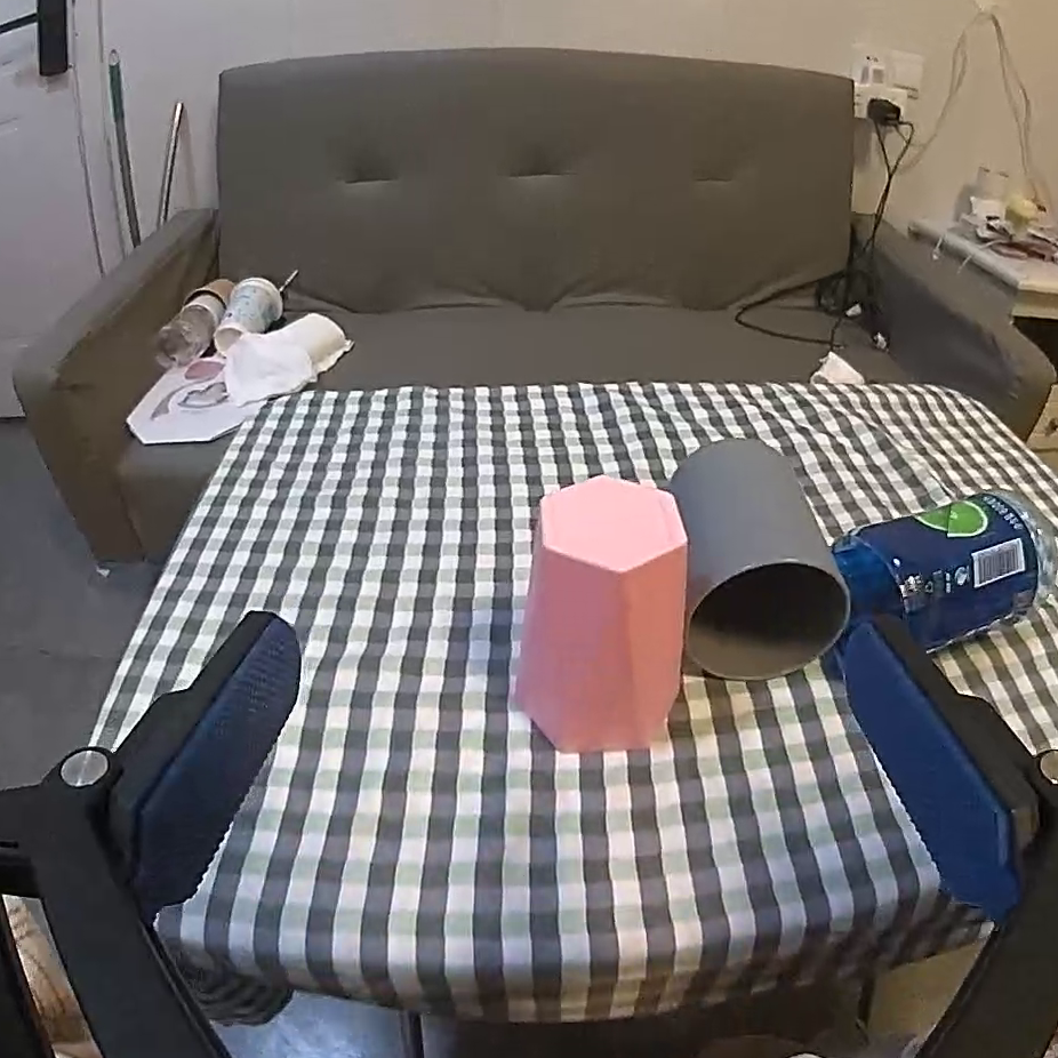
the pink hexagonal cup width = 6 centimetres.
